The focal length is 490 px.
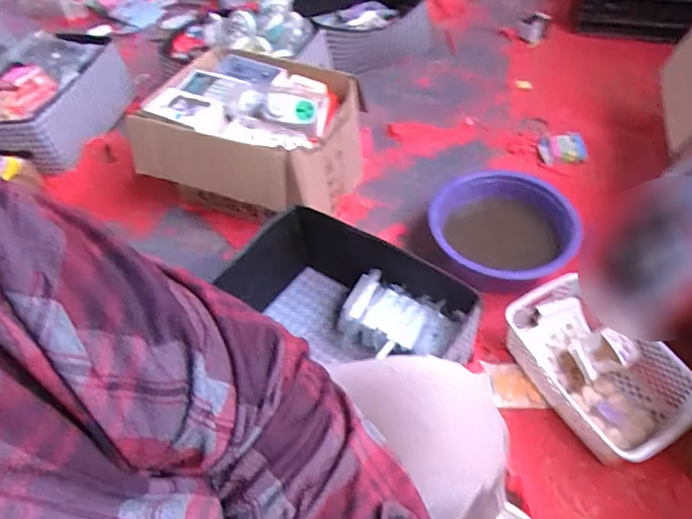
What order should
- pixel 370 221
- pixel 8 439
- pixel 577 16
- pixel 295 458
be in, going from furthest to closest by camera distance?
pixel 577 16, pixel 370 221, pixel 295 458, pixel 8 439

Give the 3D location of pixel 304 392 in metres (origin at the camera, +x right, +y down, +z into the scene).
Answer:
(-0.026, 0.087, 0.322)

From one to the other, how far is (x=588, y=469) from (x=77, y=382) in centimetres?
80.0

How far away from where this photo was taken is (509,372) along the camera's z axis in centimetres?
86.1

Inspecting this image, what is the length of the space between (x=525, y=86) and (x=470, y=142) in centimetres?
27.3

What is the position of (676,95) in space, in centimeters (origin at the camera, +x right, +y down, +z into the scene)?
(85.5, -42.5, 120.7)

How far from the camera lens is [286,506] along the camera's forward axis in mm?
288

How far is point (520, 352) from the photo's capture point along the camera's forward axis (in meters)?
0.86

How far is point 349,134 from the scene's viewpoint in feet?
3.79

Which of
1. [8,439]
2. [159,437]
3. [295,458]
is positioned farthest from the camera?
[295,458]

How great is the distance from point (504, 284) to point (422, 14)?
1.04 m

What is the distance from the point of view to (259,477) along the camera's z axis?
296 millimetres

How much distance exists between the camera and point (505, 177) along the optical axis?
1062mm

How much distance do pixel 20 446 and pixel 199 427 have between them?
3.43 inches

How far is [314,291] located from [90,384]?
0.85m

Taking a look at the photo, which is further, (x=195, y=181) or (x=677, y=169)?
(x=195, y=181)

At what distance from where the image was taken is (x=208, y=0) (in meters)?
2.00

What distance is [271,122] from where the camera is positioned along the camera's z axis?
101.7cm

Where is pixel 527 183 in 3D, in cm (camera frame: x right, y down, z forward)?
(40.5, -16.9, 106.5)

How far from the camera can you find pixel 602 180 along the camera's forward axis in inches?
55.21

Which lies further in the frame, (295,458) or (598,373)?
(598,373)

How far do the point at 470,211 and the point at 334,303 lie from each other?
0.37m

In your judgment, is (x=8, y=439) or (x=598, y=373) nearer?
(x=8, y=439)
